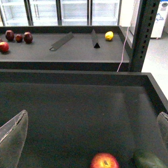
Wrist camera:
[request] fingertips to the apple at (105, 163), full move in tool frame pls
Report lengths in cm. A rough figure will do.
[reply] right: 6 cm, down: 33 cm and forward: 17 cm
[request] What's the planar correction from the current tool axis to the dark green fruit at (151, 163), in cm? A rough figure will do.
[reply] right: 19 cm and down: 34 cm
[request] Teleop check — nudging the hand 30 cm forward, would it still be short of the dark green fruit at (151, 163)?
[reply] no
